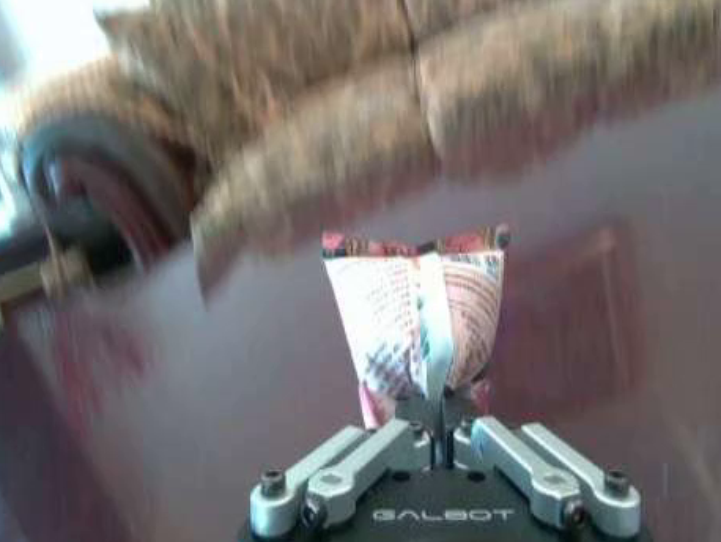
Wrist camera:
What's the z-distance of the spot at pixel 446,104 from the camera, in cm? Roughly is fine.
97 cm
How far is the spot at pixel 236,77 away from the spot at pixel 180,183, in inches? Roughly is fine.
10 in
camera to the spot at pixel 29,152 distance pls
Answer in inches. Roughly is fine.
42 in
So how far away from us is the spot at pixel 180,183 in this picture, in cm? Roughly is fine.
112 cm
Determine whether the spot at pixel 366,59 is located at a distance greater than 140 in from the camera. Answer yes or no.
no
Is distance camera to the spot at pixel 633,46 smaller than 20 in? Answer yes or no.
no
